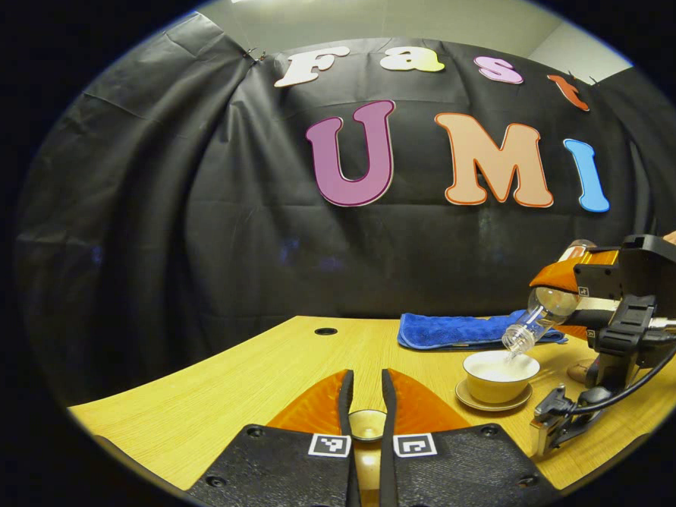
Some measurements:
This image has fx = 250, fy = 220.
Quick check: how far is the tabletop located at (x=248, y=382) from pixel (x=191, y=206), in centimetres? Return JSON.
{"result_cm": 50.7}
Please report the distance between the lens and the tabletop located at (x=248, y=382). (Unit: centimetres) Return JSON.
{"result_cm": 27.4}
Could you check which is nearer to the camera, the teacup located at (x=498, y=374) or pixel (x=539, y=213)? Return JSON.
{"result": "teacup located at (x=498, y=374)"}
